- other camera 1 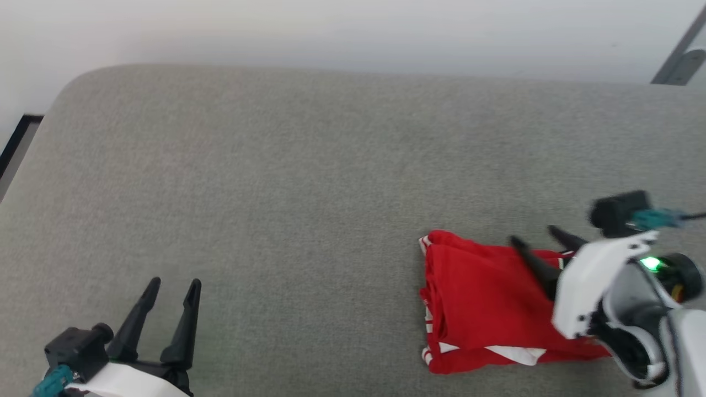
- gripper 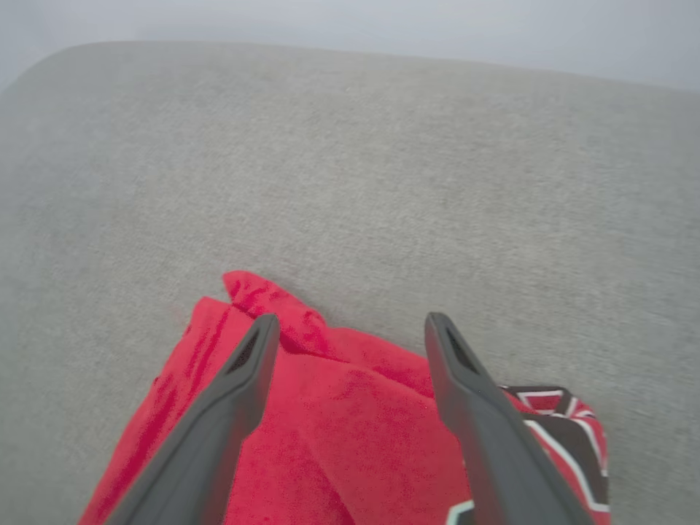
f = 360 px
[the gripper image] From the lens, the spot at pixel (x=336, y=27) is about 50.8cm away.
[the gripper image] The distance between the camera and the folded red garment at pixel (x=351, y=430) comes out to 15.2cm.
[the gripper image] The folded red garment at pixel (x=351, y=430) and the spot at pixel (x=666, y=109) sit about 32.3cm from each other.
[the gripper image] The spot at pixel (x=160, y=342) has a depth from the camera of 23.0cm.
